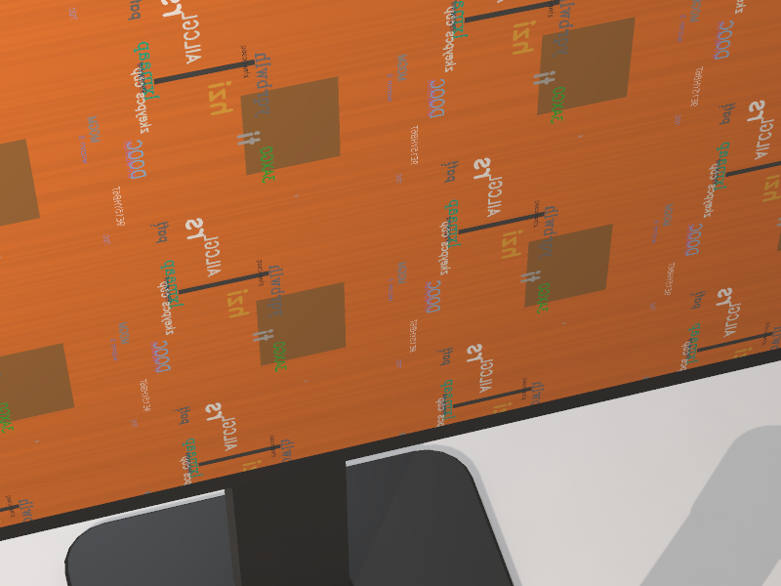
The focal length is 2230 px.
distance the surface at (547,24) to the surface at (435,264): 0.133 m
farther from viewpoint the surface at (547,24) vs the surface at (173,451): the surface at (173,451)
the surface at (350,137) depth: 0.874 m
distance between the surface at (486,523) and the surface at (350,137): 0.351 m
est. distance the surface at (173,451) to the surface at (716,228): 0.260 m
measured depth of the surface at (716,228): 0.982 m
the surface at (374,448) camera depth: 1.034 m
